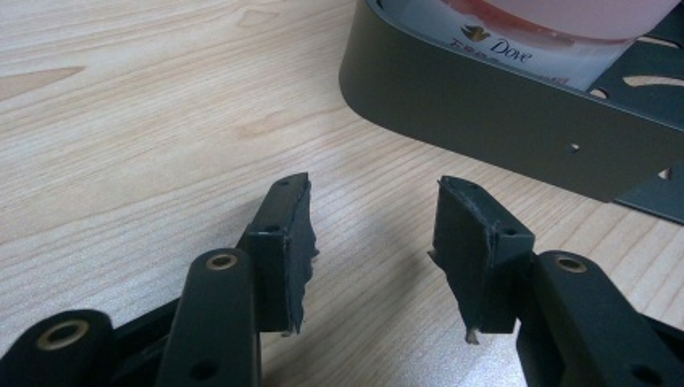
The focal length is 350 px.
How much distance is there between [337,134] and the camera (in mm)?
134

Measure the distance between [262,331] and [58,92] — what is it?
11.3 centimetres

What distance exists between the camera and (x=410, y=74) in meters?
0.116

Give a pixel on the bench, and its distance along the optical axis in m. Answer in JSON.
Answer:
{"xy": [121, 97], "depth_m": 0.123}

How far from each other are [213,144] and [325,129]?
41 mm

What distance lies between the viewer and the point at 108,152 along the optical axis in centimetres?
11.1

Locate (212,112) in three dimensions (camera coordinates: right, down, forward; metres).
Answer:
(-0.047, -0.030, 0.127)

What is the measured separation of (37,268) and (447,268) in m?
0.106

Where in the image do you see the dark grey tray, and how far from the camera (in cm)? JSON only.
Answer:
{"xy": [484, 113], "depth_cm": 12.0}

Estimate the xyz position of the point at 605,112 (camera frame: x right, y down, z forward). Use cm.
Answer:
(8.3, -2.5, 10.8)

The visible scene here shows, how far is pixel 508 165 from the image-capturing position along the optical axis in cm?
13.8

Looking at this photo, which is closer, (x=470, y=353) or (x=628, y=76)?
(x=470, y=353)

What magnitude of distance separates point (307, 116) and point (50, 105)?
8.6cm

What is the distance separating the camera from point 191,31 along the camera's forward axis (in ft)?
0.483

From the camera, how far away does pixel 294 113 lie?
135 mm

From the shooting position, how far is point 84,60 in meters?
0.128

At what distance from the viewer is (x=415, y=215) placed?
0.122 metres

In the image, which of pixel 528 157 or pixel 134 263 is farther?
pixel 528 157

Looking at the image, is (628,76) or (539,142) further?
(628,76)
